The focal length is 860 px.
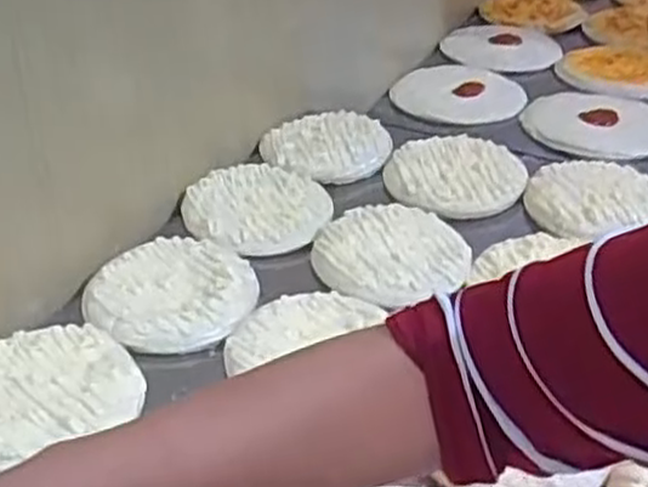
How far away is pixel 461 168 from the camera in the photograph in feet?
3.049

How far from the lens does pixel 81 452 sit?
411 mm

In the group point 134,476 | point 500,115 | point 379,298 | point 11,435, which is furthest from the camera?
point 500,115

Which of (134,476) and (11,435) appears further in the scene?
(11,435)

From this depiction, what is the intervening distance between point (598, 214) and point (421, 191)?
0.177 meters

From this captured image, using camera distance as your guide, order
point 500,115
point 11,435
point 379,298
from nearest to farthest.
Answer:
point 11,435 < point 379,298 < point 500,115

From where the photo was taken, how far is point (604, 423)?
0.362 metres

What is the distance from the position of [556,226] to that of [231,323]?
0.335 meters

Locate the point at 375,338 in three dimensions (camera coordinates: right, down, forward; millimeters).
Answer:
(24, 44, 410)

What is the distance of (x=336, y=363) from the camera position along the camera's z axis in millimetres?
402

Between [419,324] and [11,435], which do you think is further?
[11,435]

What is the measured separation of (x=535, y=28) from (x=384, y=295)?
0.976 m

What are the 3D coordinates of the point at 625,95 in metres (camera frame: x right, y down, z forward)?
(0.458, -0.225, 1.292)

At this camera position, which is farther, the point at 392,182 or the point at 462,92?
the point at 462,92

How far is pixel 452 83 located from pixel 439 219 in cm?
51.3

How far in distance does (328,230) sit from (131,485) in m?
0.457

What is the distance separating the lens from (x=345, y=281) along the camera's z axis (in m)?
0.768

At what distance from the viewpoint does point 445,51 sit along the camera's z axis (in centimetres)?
142.8

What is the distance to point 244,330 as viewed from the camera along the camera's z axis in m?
0.714

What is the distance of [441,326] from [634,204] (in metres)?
0.520

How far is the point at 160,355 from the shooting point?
28.02 inches

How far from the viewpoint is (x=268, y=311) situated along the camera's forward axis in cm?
73.1

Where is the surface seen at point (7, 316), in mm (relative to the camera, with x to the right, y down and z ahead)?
(-266, 61, 727)
